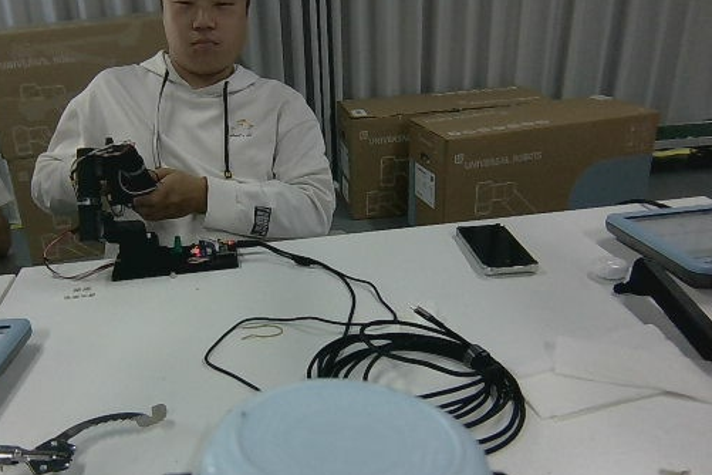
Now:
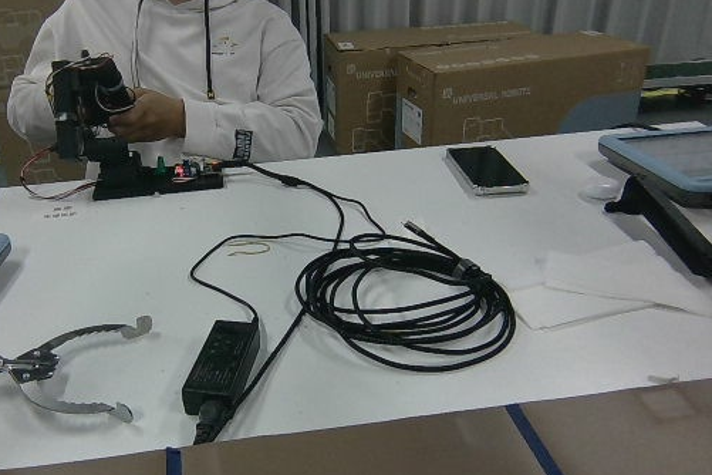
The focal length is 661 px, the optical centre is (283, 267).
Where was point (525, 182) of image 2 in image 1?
[534, 262]
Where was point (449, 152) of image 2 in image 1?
[459, 231]
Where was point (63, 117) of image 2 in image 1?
[86, 201]
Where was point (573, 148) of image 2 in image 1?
[582, 226]
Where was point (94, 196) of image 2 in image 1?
[113, 277]
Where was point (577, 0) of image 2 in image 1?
[586, 65]
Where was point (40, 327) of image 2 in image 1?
[58, 414]
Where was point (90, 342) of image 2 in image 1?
[106, 430]
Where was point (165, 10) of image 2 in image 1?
[186, 94]
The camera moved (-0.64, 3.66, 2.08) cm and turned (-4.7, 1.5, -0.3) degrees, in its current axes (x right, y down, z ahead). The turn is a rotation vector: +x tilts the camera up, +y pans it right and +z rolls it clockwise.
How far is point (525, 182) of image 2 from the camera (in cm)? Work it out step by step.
In image 1: (534, 262)
Lens distortion: small
Without the rotation = (534, 262) rotated by (4.7, -1.5, 0.3) degrees = (515, 209)
Disparity in y = 209 − 182 = 27 px
Pixels from centre = 209 − 267 = -58 px
Depth = (focal length × move down − pixels from centre × move ahead) ÷ disparity = (661 × 3.66 − (-58) × 2.08) ÷ 27 = (2419.26 − (-120.64)) ÷ 27 = 2539.9 ÷ 27 = 94.1 cm
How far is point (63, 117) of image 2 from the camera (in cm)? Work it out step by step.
In image 1: (86, 201)
Lens distortion: small
Without the rotation = (86, 201) rotated by (4.7, -1.5, 0.3) degrees = (65, 144)
Disparity in y = 144 − 117 = 27 px
Pixels from centre = 144 − 267 = -123 px
Depth = (focal length × move down − pixels from centre × move ahead) ÷ disparity = (661 × 3.66 − (-123) × 2.08) ÷ 27 = (2419.26 − (-255.84)) ÷ 27 = 2675.1 ÷ 27 = 99.1 cm
